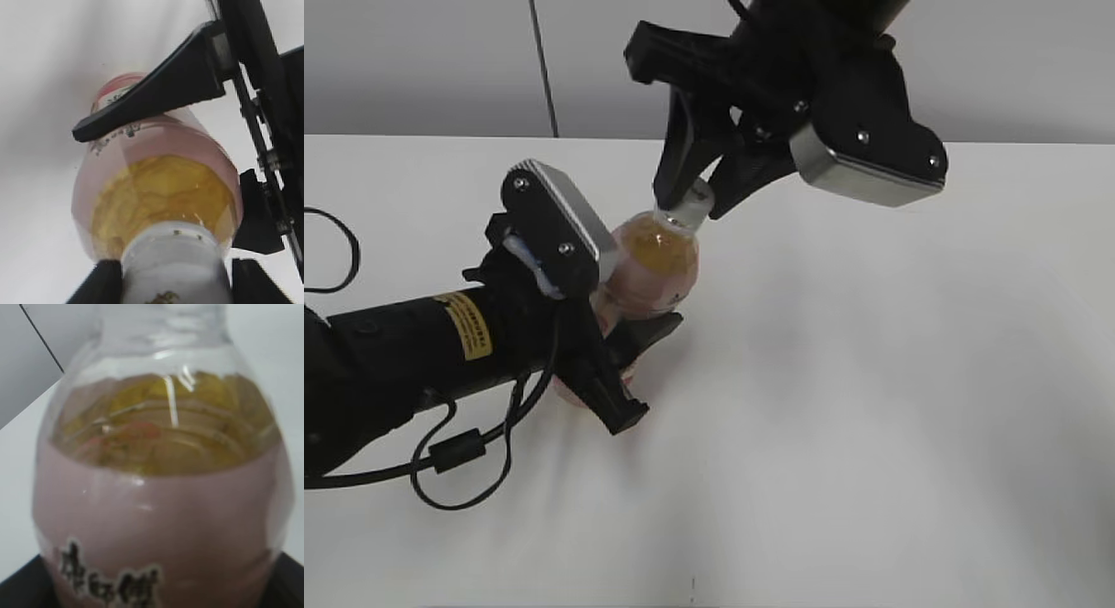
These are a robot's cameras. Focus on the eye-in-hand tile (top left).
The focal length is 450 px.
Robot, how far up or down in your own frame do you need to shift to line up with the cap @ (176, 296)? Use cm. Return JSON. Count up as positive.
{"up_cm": 0.9}
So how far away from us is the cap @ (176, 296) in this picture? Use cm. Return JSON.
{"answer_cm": 10.6}
